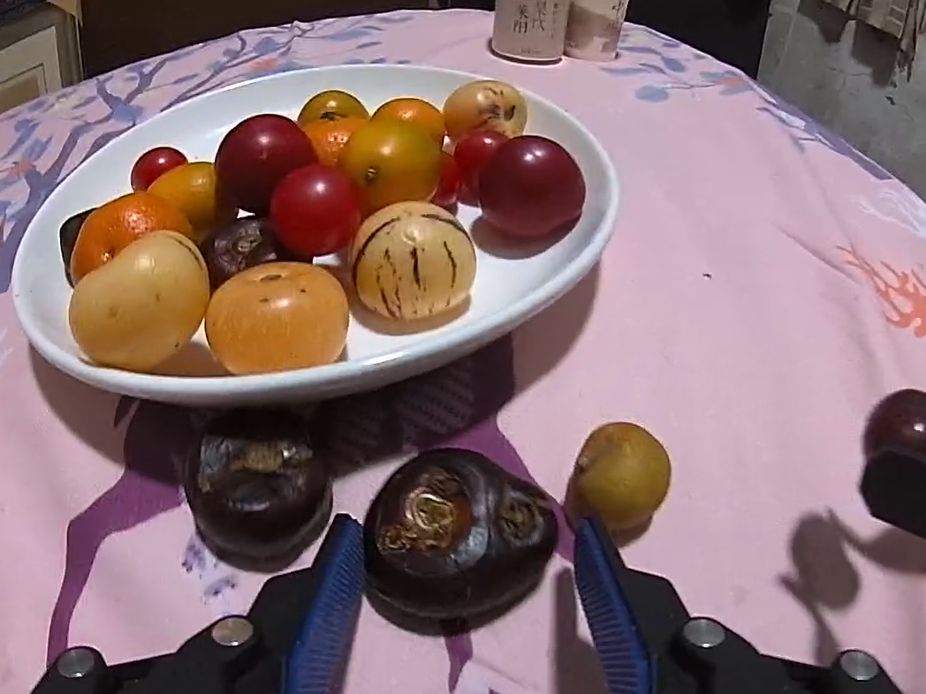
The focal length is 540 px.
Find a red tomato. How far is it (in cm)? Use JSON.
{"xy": [314, 210], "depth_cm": 15.7}
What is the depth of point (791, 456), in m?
0.160
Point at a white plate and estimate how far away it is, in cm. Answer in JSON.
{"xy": [408, 353], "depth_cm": 13.1}
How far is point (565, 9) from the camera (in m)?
0.379
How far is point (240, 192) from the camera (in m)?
0.171
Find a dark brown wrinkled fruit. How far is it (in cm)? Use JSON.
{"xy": [462, 537], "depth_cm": 11.7}
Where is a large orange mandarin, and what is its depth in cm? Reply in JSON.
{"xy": [138, 214], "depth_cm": 15.0}
